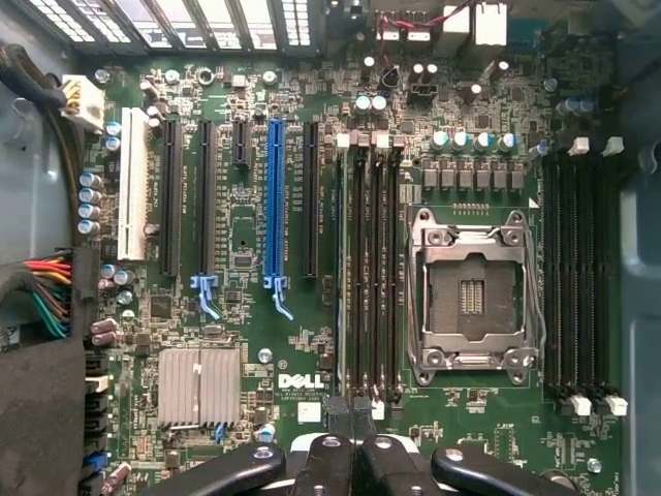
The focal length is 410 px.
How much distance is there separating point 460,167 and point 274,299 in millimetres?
135

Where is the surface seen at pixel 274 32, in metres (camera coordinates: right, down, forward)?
(-0.030, -0.120, 0.221)

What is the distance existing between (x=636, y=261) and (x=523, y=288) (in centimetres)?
6.9

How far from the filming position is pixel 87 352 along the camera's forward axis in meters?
0.236

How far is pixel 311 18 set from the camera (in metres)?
0.208

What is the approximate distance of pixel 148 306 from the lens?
0.784ft

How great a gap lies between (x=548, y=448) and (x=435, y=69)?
234mm

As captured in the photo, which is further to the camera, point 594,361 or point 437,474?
point 594,361

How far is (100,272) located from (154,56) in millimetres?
133

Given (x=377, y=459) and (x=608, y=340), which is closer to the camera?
(x=377, y=459)

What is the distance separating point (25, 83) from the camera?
0.183 m

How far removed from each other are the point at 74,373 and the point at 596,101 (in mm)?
335

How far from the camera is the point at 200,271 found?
231 mm

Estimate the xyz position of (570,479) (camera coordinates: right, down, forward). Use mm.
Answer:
(142, 134, 237)

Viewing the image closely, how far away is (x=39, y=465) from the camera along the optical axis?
18.1 cm

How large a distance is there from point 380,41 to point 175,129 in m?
0.129

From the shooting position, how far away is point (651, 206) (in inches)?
8.99

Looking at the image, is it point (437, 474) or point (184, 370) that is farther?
point (184, 370)

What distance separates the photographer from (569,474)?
9.46 inches

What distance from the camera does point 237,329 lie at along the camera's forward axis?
23.9 centimetres

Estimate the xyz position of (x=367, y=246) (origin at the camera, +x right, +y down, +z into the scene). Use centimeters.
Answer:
(2.2, -0.4, 24.1)
